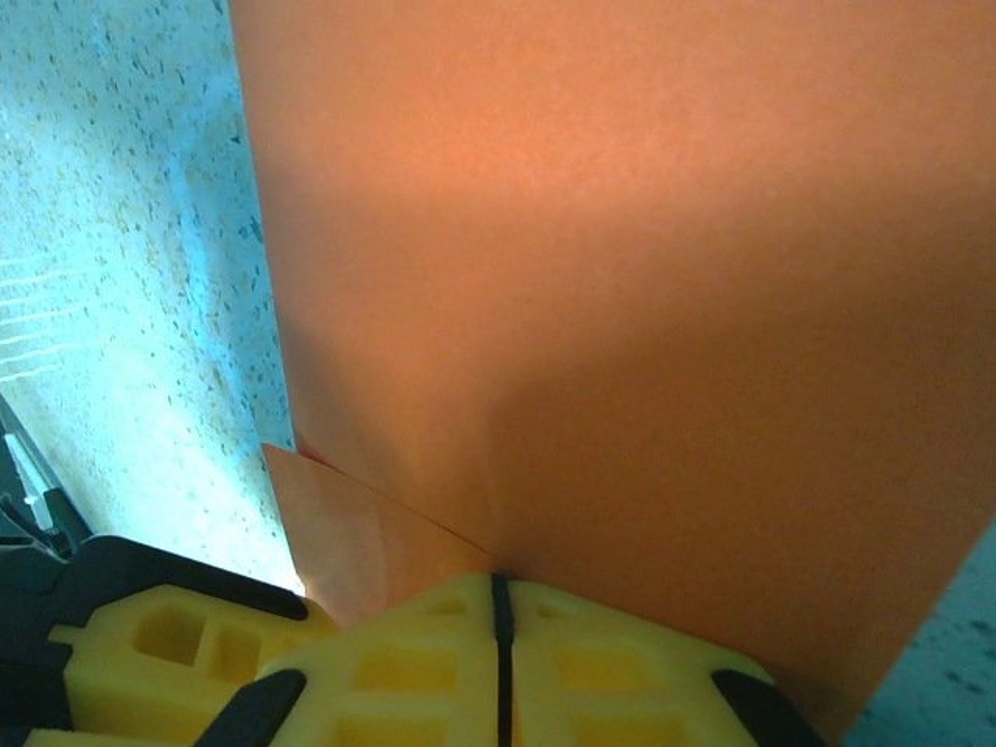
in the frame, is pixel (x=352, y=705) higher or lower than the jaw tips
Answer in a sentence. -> Pixel (x=352, y=705) is lower in the frame.
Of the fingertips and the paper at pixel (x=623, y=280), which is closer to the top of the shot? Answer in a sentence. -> The paper at pixel (x=623, y=280) is nearer the top of the shot than the fingertips.
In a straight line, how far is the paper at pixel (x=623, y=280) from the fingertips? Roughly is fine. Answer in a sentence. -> Right now, the paper at pixel (x=623, y=280) is 6 cm from the gripper tips.
